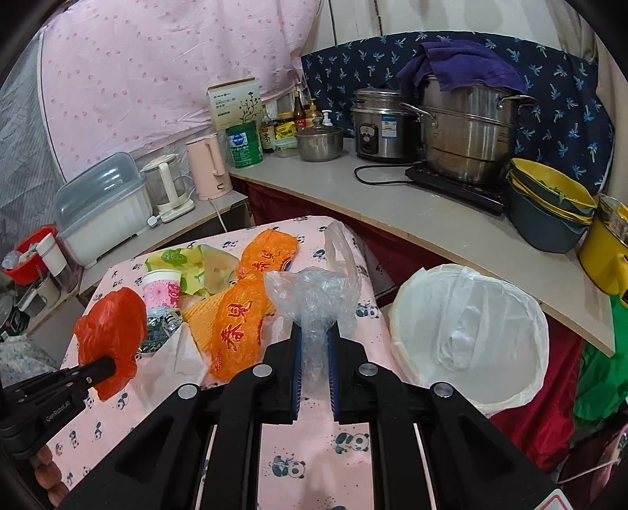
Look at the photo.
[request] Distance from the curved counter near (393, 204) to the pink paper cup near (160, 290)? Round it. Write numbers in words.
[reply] twenty inches
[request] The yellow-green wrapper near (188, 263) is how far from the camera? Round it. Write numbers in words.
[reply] fifteen inches
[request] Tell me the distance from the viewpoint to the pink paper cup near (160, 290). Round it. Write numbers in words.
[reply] fourteen inches
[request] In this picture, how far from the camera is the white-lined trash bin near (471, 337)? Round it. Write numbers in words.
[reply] fifteen inches
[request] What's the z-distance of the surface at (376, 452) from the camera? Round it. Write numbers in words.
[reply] two inches
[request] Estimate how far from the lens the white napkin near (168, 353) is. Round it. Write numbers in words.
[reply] eleven inches
